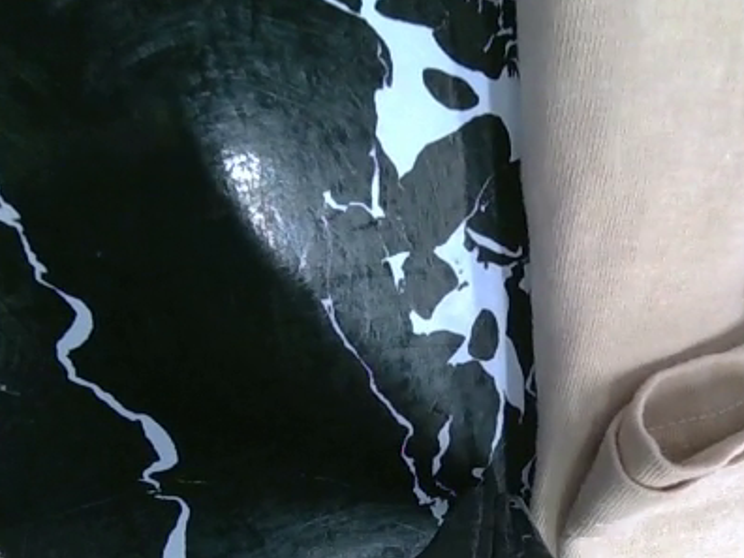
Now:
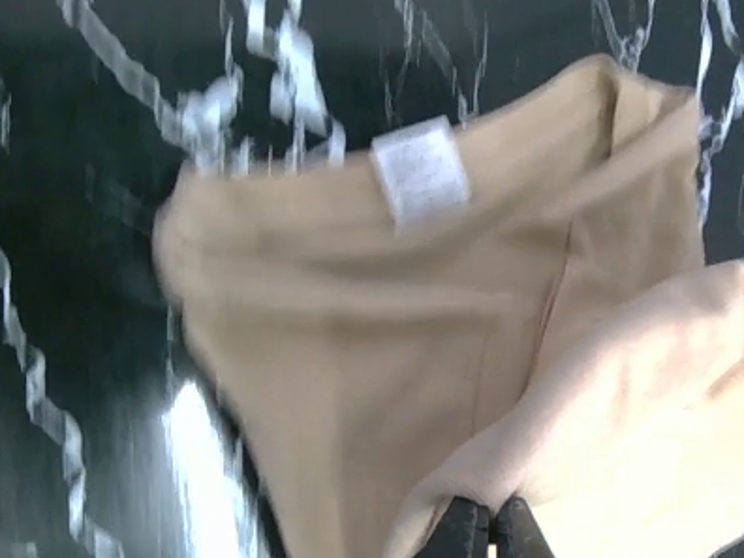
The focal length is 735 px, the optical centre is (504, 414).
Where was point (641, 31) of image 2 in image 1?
out of view
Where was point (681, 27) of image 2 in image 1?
out of view
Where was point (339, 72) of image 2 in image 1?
out of view
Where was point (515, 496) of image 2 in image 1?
moved
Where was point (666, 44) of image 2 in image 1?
out of view
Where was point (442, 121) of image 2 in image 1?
out of view
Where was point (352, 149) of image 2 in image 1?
out of view
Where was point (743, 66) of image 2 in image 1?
out of view
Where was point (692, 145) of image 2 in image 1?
out of view
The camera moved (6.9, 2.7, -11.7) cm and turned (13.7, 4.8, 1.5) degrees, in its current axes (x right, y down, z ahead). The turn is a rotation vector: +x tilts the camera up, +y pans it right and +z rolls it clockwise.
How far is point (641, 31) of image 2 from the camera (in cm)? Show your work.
Match in image 1: out of view, so can't triangulate
Depth by eye ~ 31.3 cm
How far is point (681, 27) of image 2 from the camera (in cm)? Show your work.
Match in image 1: out of view, so can't triangulate
Depth by eye ~ 32.4 cm
